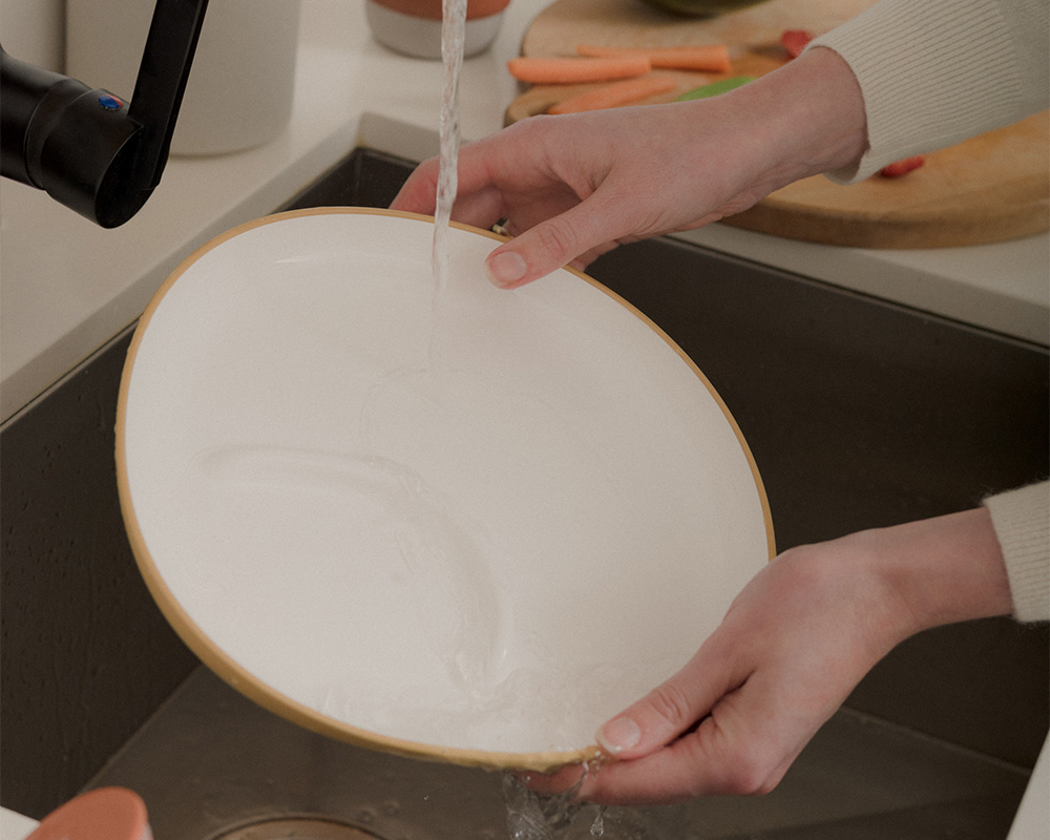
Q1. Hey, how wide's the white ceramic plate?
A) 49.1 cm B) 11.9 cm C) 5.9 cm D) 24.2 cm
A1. D) 24.2 cm

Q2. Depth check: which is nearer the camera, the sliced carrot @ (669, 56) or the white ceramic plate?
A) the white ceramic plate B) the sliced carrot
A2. A) the white ceramic plate

